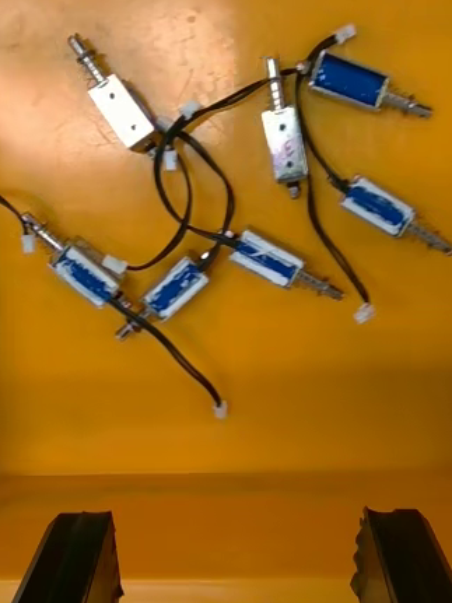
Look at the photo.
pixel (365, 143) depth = 23.0 centimetres
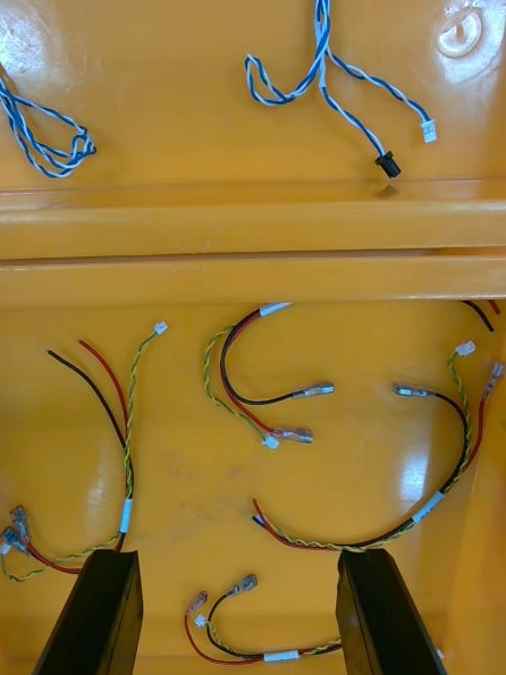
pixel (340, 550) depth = 27.1 centimetres
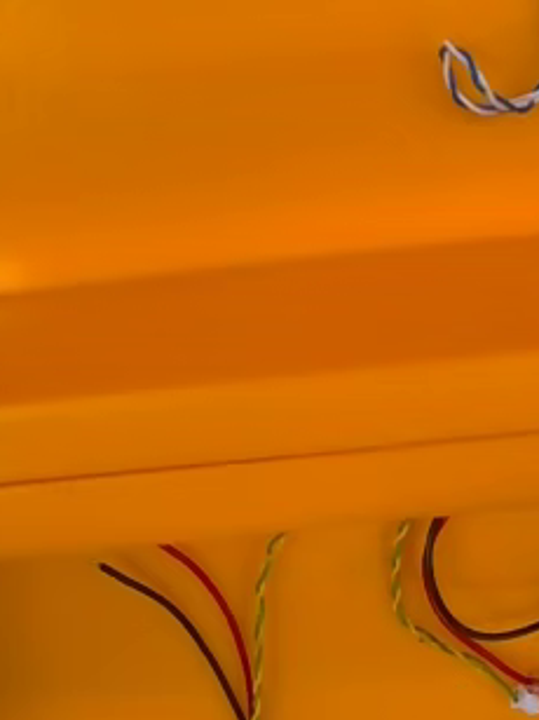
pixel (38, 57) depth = 21.0 centimetres
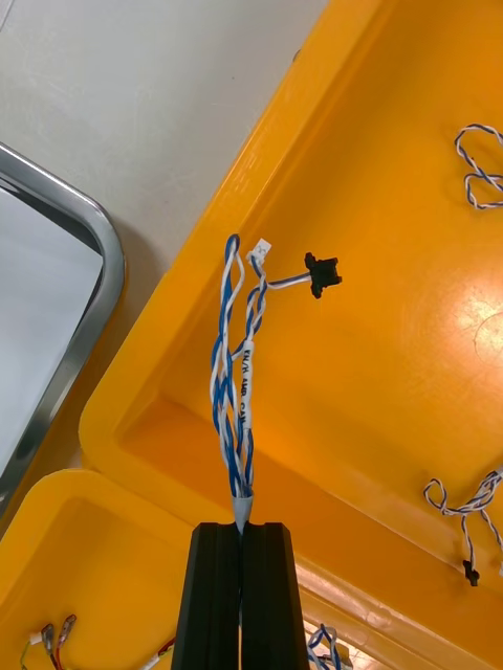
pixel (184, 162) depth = 22.1 centimetres
